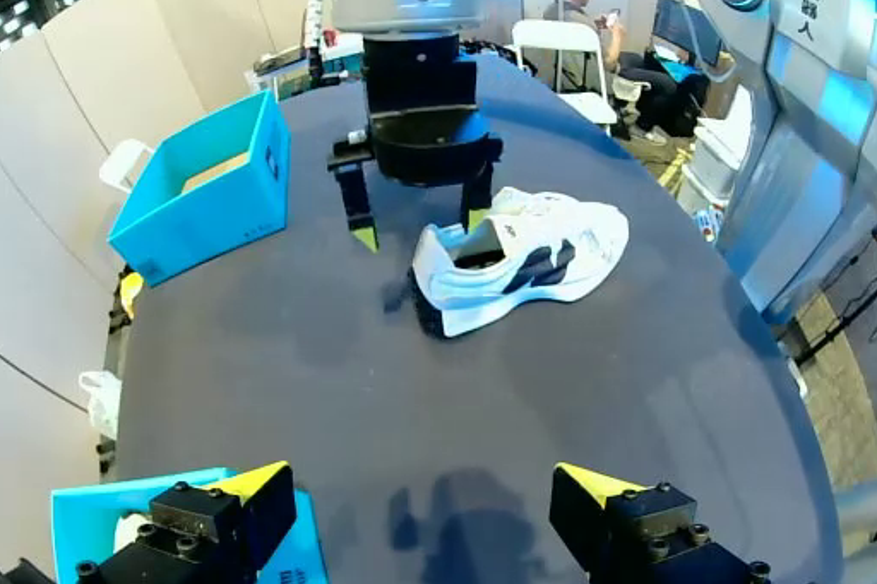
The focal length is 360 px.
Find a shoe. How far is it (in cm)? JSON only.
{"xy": [543, 245], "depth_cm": 34.8}
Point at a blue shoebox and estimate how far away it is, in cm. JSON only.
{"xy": [209, 194], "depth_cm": 43.9}
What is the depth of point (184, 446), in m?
0.376
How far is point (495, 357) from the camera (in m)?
0.389
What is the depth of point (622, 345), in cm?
37.4
